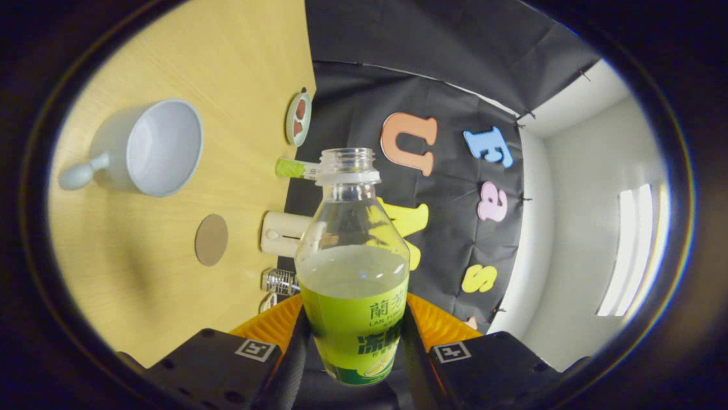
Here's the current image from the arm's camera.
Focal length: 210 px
- So which is further, the white cylinder at (281, 233) or the round brown coaster at (212, 239)?
1: the white cylinder
2: the round brown coaster
- 1: the white cylinder
- Tell me the distance between the camera and the green-ended tube at (294, 168).
1: 144.0 inches
2: 42.6 inches
3: 78.4 inches
4: 23.2 inches
- 4: 23.2 inches
- Compute the norm of the vector from the white cylinder at (281, 233) to the green-ended tube at (294, 168).
1: 17.0 inches
2: 8.7 inches
- 2: 8.7 inches
- Find out if the point at (244, 225) is farther than 40 inches from the camera
1: No
2: Yes
- 1: No
- Depth check: which is nearer the camera, the point at (348, 274) or the point at (478, 121)?
1: the point at (348, 274)
2: the point at (478, 121)
- 1: the point at (348, 274)
- Please compute the straight-line distance between the point at (207, 200) and the round brown coaster at (212, 239).
1: 7.8 inches
2: 3.6 inches
3: 17.1 inches
4: 37.4 inches
- 2: 3.6 inches
- Is the point at (198, 266) nearer to the point the photo was taken from than the point at (494, 284)?
1: Yes
2: No
- 1: Yes
